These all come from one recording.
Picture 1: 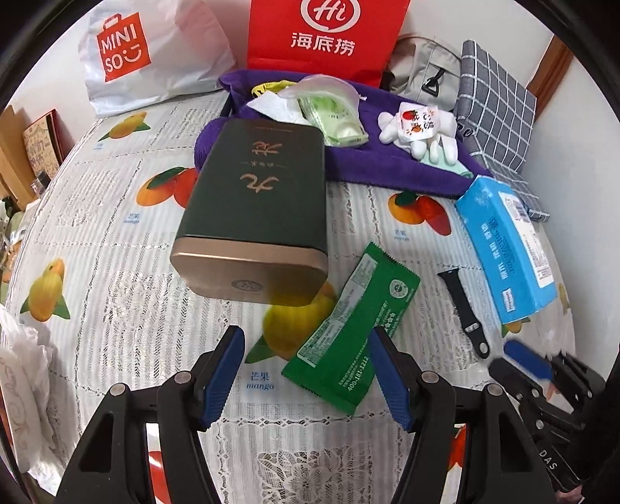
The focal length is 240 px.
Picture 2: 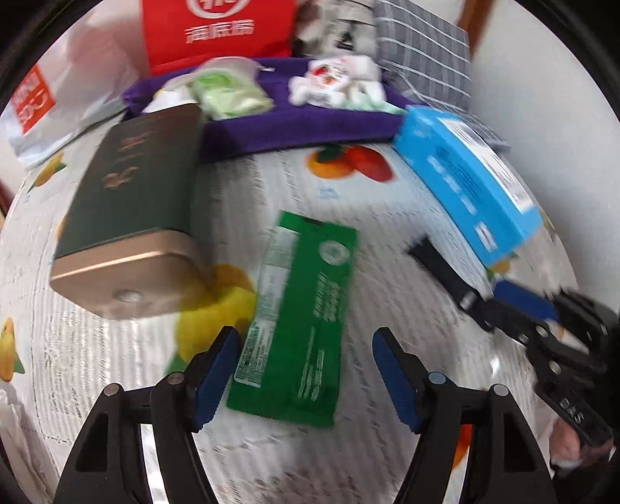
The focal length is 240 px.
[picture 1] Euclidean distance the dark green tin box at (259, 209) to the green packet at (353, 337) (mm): 101
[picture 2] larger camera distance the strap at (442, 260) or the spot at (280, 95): spot at (280, 95)
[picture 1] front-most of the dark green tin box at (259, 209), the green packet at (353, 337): dark green tin box
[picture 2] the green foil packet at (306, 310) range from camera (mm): 128
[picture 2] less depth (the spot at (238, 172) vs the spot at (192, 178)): spot at (192, 178)
